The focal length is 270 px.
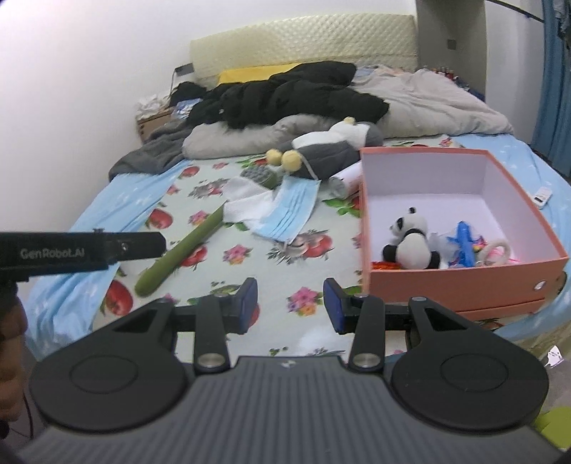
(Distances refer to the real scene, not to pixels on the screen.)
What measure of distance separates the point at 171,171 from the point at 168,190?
211 mm

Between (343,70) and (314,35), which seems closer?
(343,70)

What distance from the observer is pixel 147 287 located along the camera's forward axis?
0.446 meters

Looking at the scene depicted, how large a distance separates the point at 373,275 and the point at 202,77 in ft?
7.234

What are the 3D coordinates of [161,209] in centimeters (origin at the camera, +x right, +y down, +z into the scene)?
(-34.1, -2.9, 64.5)

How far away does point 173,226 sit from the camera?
24.30 inches

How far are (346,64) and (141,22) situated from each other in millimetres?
1779

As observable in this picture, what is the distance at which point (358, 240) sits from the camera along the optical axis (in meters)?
0.493

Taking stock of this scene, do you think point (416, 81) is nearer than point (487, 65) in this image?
Yes

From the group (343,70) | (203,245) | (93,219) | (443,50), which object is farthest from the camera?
(443,50)

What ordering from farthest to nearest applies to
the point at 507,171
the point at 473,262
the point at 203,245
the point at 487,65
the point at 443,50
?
the point at 443,50
the point at 487,65
the point at 203,245
the point at 507,171
the point at 473,262

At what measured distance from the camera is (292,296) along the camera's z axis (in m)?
0.414

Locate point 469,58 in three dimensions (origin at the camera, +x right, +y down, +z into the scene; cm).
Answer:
(145.6, -131.8, 147.9)

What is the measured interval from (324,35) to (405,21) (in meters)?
0.699

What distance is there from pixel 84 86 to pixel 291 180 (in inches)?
64.50

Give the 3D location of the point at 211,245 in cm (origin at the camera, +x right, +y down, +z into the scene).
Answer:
(-16.9, 5.3, 54.8)

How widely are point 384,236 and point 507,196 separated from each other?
278 millimetres

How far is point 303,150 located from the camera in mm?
602

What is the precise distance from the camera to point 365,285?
342mm

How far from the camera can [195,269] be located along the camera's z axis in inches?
19.40

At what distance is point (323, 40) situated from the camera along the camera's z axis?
1.703 metres

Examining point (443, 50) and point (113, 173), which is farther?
point (443, 50)

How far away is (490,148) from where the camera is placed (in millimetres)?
707
